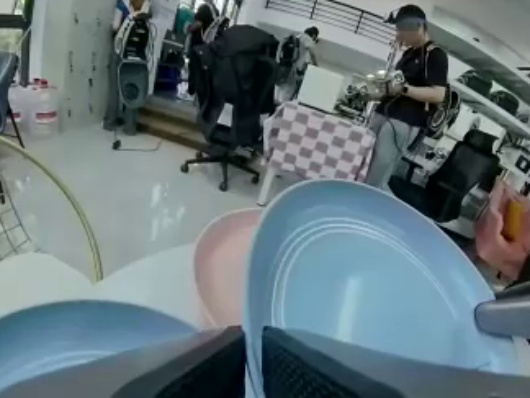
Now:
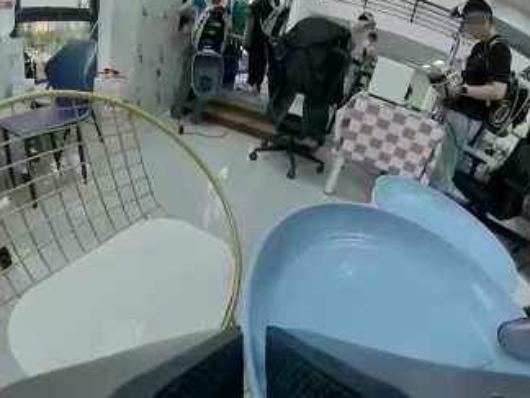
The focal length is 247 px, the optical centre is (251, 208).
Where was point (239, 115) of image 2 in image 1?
[175, 125]
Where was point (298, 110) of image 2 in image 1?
[227, 120]
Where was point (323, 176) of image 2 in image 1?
[257, 187]
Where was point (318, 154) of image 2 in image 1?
[253, 165]
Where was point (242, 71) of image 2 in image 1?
[184, 80]
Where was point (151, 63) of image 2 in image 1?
[82, 72]
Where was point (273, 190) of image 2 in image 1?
[205, 204]
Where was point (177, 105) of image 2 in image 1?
[109, 116]
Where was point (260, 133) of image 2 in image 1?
[196, 144]
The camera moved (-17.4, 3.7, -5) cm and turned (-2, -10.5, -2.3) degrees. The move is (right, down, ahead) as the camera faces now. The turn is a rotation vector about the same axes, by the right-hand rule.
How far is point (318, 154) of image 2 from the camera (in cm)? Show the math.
Match in image 1: (253, 165)
Lens distortion: small
With the camera's turn undone = (253, 165) rotated by (2, 10.5, 2.3) degrees = (301, 156)
Parallax in x = 301 - 318 = -17 px
Pixels from centre = 301 - 251 = 50 px
Depth = (focal length * move right - pixels from centre * move ahead) / parallax = (247 * (-17.4) - 50 * (-5)) / (-17) = (-4297.8 - (-250)) / (-17) = -4047.8 / (-17) = 238.1 cm
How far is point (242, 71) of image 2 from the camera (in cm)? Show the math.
Match in image 1: (184, 80)
Lens distortion: too large to triangulate
Depth ~ 386.8 cm
